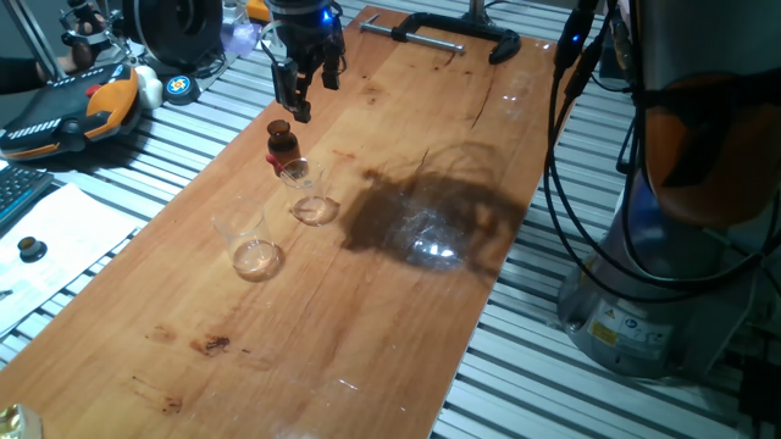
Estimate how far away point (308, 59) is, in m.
0.75
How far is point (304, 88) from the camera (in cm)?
76.2
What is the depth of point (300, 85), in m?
0.76
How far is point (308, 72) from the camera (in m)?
0.75
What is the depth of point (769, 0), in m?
0.41
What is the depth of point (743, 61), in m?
0.43
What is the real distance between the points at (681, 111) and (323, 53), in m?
0.47
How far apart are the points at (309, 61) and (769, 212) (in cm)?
54.8
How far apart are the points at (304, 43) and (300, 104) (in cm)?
9.0
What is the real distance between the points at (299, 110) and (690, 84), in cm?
49.1
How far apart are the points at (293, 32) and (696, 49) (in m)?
0.46
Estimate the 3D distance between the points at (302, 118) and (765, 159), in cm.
55.3
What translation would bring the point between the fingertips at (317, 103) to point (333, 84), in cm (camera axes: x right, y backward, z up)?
2.2, -1.8, 3.1
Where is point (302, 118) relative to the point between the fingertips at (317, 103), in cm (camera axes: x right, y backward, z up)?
-1.7, 4.0, -3.1
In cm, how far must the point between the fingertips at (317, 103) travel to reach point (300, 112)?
5.6
